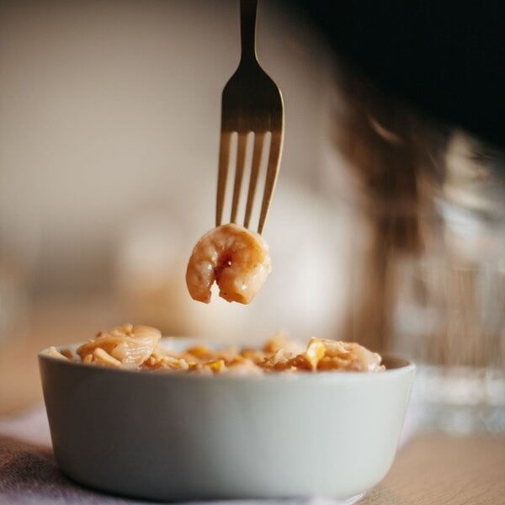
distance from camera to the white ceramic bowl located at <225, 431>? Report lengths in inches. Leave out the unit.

17.1

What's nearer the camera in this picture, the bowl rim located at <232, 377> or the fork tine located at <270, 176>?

bowl rim

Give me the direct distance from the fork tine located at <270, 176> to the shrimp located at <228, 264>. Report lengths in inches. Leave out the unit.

1.6

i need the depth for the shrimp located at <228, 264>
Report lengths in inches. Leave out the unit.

19.4

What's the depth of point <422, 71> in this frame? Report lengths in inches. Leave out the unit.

23.1

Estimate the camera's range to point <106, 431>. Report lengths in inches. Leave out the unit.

17.5

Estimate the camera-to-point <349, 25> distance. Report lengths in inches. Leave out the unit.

22.9

